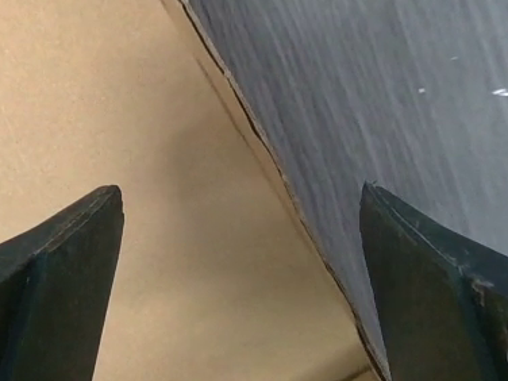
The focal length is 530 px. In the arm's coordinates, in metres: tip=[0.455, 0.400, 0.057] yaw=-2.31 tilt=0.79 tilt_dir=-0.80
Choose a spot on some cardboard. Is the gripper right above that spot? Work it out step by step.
Cardboard: at (10, 70)
Going straight down, the gripper lands at: (232, 173)
Gap right in the image ≈ -0.075 m
Gap up in the image ≈ 0.036 m
Image right, in the arm's axes = (cos(yaw), sin(yaw)) = (cos(-2.31), sin(-2.31)) = (-0.674, -0.739)
Image up, in the arm's axes = (-sin(yaw), cos(yaw)) = (0.739, -0.674)
Move = gap right × image right + gap up × image up = -0.075 × (-0.674, -0.739) + 0.036 × (0.739, -0.674) = (0.077, 0.031) m
Target = tip + move = (0.455, 0.400) + (0.077, 0.031) = (0.532, 0.431) m
Distance to move = √(0.077² + 0.031²) = 0.083 m
Lined up (within 0.02 m)? 0.083 ≥ 0.02, so no
